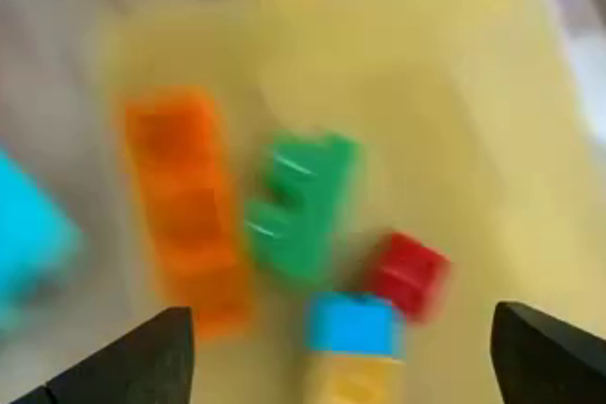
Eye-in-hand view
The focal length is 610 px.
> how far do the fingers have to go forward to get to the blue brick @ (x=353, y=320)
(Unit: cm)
12.1 cm more.
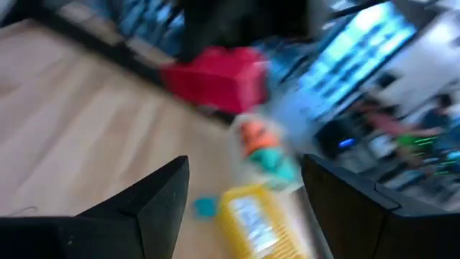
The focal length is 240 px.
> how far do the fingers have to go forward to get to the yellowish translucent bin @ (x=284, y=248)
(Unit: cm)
21.6 cm more.
